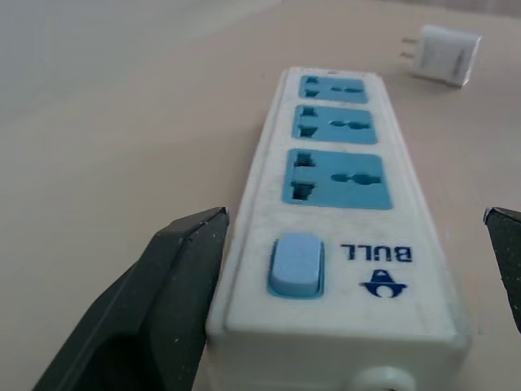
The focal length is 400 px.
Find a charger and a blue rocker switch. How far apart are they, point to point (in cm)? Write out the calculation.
Charger: pixel (445, 54), depth ≈ 29.5 cm
Blue rocker switch: pixel (294, 266), depth ≈ 8.8 cm
Difference across the image ≈ 15.7 cm
Depth difference = 29.5 − 8.8 = 20.7 cm
Distance = √(difference across the image² + depth difference²) = √(15.7² + 20.7²) = 26.0 cm
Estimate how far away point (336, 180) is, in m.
0.13
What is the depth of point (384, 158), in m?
0.14
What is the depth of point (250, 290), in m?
0.09
